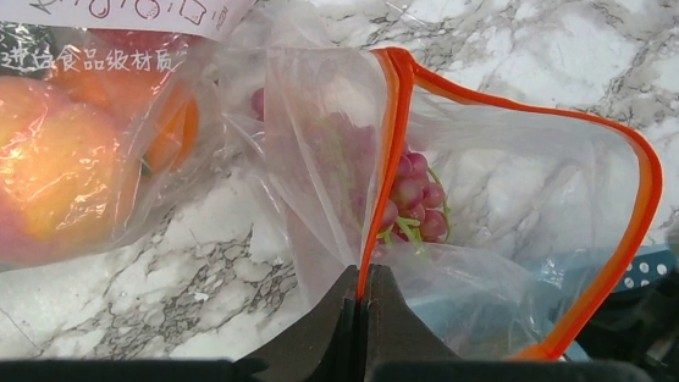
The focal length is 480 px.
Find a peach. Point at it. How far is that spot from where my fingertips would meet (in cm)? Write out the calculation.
Where the fingertips would meet: at (365, 275), depth: about 14.9 cm
Peach: at (65, 180), depth: about 19.6 cm
Forward = object depth - fingertip depth = 19.6 - 14.9 = 4.7 cm
Right of the fingertips: about -12.7 cm
Down from the fingertips: about -3.4 cm
Straight-line distance = sqrt(forward^2 + right^2 + down^2) = sqrt(4.7^2 + (-12.7)^2 + (-3.4)^2) = 14.0 cm
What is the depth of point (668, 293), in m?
0.286
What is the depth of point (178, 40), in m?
0.207
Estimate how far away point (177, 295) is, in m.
0.313
